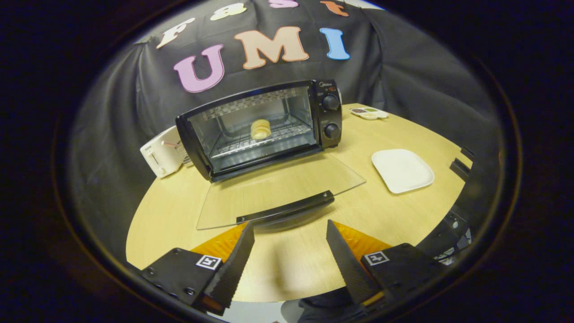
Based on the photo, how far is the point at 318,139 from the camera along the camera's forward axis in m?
0.336

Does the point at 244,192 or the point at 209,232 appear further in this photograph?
the point at 244,192

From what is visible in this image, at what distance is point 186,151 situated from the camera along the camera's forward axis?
25.3 cm

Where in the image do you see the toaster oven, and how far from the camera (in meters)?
(262, 128), 0.313 meters

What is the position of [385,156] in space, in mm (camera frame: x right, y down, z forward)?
(229, -30, 297)

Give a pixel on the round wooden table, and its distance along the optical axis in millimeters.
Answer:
(179, 215), 268 millimeters

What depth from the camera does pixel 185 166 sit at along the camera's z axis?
1.509 feet

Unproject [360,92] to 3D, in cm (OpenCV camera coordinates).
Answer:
(46.3, -56.4, 76.6)

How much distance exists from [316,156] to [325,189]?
0.411ft

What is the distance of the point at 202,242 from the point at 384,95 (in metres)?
1.312

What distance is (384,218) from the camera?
184mm

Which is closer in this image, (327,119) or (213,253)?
(213,253)

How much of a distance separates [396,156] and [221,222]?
42.4cm

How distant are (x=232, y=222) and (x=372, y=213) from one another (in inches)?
9.63

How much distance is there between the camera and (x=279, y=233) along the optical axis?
0.207 meters

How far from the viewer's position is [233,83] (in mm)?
589

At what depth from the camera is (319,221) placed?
0.212 meters

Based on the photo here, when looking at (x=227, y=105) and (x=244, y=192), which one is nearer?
(x=227, y=105)

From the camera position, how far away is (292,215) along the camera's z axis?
19.9 centimetres
